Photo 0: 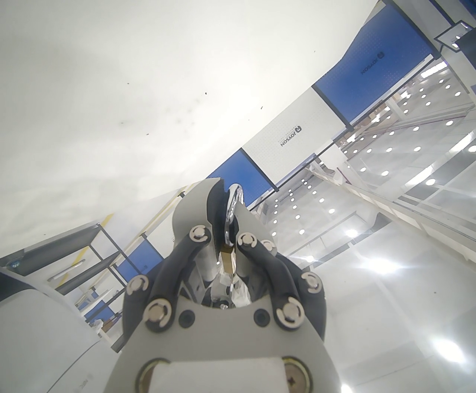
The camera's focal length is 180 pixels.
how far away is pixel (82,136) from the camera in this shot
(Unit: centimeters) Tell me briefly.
12.4 centimetres from the camera.
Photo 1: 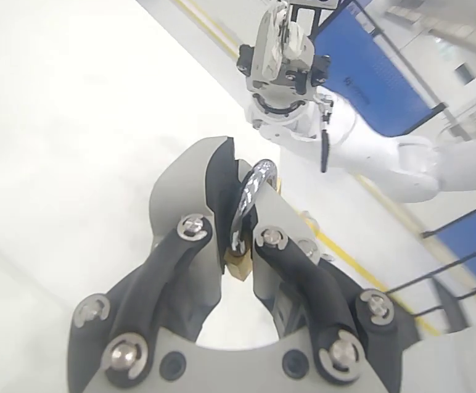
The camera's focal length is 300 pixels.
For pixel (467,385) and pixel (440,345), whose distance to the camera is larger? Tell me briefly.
The farther one is pixel (440,345).
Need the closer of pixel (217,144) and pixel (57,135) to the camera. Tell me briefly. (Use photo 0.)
Should be pixel (57,135).
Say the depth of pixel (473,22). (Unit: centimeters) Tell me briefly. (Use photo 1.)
Roughly 485.6 centimetres from the viewpoint.
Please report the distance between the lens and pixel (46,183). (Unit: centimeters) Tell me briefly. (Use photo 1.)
Maybe 30.8 centimetres.
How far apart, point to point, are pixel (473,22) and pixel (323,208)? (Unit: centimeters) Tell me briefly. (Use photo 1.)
About 548.1 centimetres, straight-line.
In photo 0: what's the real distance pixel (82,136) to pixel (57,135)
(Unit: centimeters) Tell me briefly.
The distance is about 1.8 centimetres.
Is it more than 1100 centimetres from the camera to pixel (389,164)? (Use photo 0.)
No
